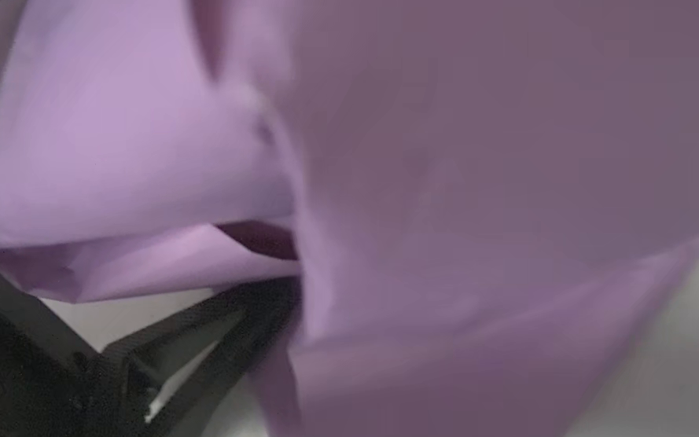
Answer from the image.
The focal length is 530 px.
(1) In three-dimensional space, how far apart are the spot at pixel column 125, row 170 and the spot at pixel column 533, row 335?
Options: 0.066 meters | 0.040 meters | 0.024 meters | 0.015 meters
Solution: 0.066 meters
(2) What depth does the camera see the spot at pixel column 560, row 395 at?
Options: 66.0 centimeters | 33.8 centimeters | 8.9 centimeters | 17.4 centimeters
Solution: 8.9 centimeters
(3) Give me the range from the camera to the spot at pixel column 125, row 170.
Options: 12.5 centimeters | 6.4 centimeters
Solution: 6.4 centimeters
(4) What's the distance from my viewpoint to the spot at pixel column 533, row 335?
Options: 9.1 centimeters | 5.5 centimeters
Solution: 9.1 centimeters
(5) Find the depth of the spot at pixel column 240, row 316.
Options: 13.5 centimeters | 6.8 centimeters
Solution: 13.5 centimeters
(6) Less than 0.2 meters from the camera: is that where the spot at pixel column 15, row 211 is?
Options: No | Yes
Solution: Yes
